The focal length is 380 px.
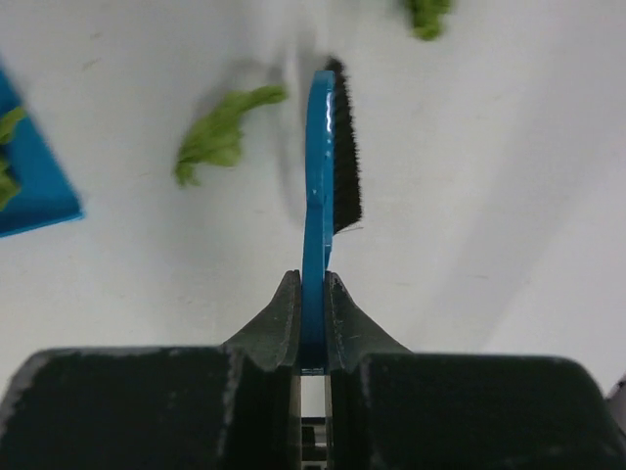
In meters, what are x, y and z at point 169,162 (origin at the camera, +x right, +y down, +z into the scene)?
(-0.086, -0.044, 0.222)

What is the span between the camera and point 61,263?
0.811ft

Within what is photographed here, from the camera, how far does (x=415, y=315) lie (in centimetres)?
30.9

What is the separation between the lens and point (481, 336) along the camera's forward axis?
33.1 cm

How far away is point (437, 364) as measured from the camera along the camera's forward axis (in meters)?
0.03

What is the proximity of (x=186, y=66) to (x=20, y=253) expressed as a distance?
0.530 ft

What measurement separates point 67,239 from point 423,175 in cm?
22.9

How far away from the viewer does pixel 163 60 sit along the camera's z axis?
194mm

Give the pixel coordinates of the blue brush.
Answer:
[319, 157]

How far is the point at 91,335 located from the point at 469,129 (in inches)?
11.74

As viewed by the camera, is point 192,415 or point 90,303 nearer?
point 192,415

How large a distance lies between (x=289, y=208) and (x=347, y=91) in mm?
79

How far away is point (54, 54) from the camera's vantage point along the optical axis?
18.8 centimetres

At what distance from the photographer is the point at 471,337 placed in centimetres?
33.1

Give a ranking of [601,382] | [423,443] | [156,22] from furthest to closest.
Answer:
[601,382] → [156,22] → [423,443]

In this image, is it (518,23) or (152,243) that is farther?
(152,243)

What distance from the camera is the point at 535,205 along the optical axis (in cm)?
26.7

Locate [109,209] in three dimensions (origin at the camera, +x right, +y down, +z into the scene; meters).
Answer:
(-0.127, -0.017, 0.232)
